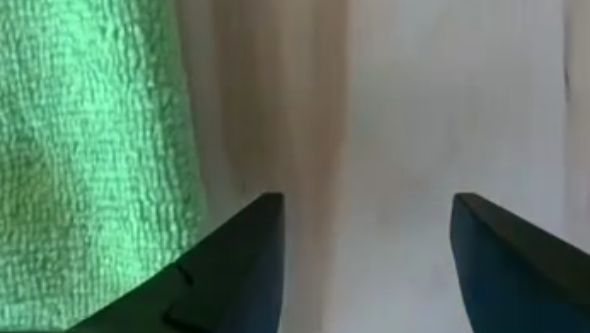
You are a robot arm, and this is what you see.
Depth comparison between the surface at column 522, row 311 and the surface at column 86, row 270: which is farther? The surface at column 86, row 270
Of the two, the surface at column 312, row 151 and the surface at column 191, row 272, which one is farther back? The surface at column 312, row 151
Checking: how far is the surface at column 300, row 144 from the surface at column 522, row 311? 0.061m
What is the distance between the surface at column 331, row 24 and the surface at column 86, row 270, measured point to point? 0.073m
Compute the depth of the surface at column 382, row 86 in camera coordinates. 0.122m
So how far is the surface at column 382, row 86 from the surface at column 191, row 272? 0.067m
Can you tell how far the surface at column 331, row 24 is from the camera? 0.118m
